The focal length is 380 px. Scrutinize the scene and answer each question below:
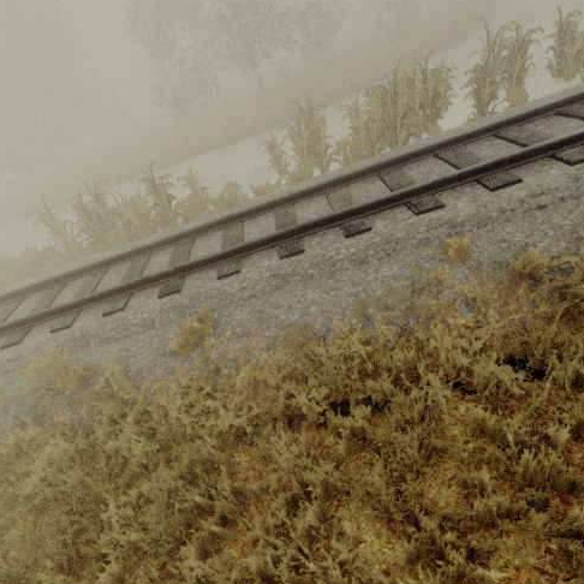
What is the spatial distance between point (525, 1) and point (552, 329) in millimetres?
30312

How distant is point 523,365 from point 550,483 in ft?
4.32

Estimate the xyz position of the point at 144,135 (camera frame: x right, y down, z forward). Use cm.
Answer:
(-1162, -1214, 3067)

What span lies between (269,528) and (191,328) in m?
2.60

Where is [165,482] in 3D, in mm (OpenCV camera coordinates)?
(-1300, 1952, 3682)

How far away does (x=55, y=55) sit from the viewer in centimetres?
2611

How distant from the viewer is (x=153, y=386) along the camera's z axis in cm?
461

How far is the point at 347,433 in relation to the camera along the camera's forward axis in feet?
11.5

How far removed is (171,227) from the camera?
9.29 m

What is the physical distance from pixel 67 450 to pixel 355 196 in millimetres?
5700

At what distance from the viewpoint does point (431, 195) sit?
5859 millimetres

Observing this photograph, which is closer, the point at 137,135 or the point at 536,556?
the point at 536,556

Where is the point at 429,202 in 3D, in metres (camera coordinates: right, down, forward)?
(1.91, -1.22, 5.69)

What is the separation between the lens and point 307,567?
9.29 feet

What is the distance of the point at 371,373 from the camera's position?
13.9ft

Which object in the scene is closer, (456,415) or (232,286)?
(456,415)

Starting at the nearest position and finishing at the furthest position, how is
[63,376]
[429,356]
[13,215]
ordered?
[429,356], [63,376], [13,215]

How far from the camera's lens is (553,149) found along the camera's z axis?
577 cm

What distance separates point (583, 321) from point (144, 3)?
28905 millimetres

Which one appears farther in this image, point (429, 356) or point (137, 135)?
point (137, 135)

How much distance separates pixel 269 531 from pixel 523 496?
1859mm

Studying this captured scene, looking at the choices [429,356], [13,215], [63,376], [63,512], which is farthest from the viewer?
[13,215]

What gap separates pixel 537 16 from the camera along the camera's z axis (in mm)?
20350
